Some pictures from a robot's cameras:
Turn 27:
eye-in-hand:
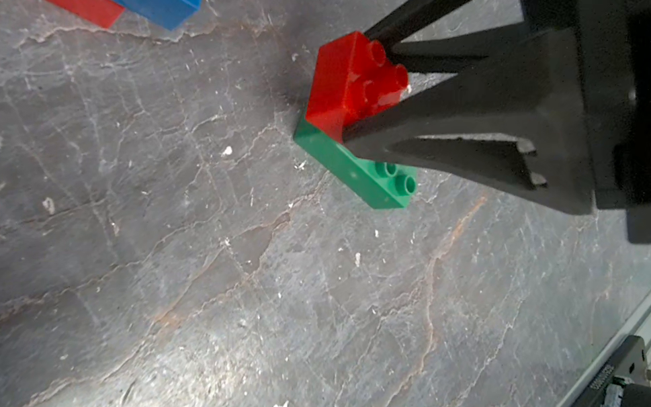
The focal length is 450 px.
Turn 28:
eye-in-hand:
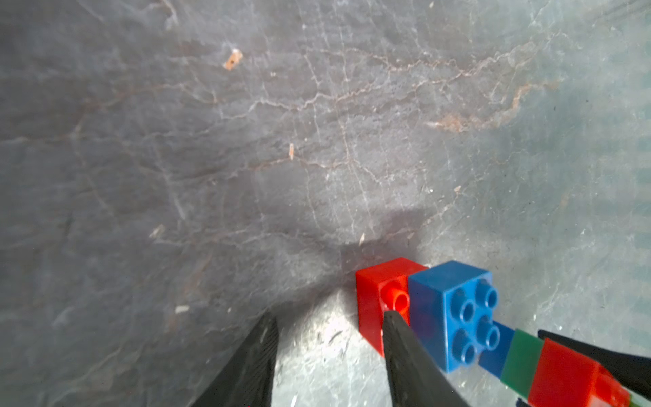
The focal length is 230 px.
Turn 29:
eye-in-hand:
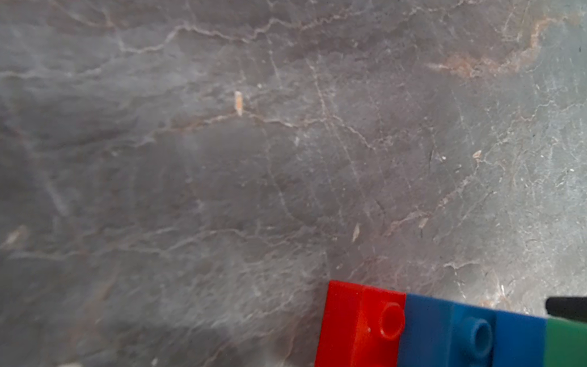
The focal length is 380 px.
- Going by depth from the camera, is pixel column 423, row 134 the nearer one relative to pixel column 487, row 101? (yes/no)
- Yes
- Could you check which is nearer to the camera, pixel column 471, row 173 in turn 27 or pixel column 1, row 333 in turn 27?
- Pixel column 1, row 333 in turn 27
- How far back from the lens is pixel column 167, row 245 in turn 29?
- About 10.2cm
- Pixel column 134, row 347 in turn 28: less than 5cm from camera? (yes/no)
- No
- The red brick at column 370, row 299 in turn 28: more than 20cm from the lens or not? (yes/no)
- No
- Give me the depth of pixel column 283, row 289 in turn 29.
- About 11.5cm
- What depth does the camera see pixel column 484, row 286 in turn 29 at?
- About 15.7cm
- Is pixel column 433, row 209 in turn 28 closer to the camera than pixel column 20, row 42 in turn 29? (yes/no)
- No
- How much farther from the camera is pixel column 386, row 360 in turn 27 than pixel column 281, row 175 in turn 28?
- 14.5cm
